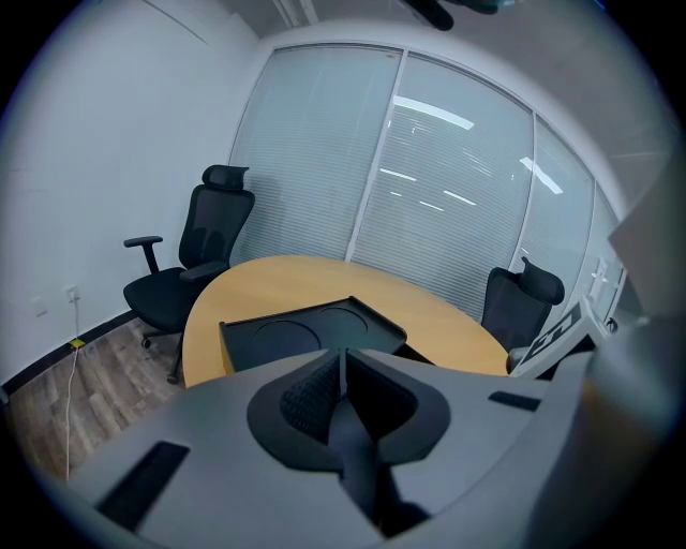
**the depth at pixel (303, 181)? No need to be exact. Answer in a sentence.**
The camera is 87 centimeters from pixel (303, 181).

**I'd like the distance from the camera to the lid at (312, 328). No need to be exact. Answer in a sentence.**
Its depth is about 21 centimeters.

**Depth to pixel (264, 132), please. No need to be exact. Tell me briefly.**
About 81 centimeters.

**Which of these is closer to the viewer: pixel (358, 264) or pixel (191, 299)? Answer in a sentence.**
Pretty sure it's pixel (191, 299).

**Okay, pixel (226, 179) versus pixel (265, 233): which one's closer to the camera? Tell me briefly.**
Going with pixel (226, 179).

